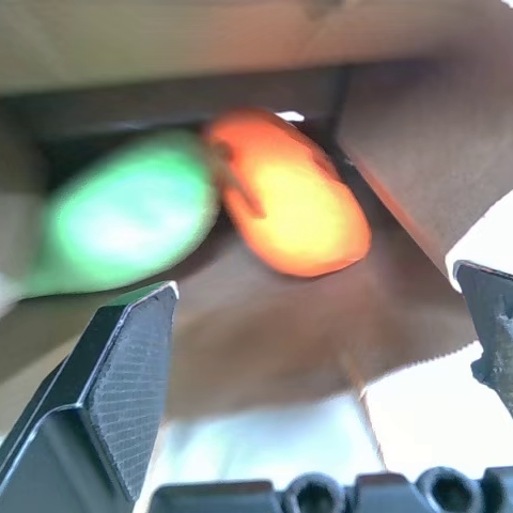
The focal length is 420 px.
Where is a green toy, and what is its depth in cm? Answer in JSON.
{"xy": [124, 221], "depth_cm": 16.1}
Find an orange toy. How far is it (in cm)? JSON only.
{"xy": [291, 207], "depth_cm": 16.7}
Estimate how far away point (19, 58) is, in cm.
11.2
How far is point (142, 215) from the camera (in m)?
0.162
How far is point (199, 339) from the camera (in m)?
0.174
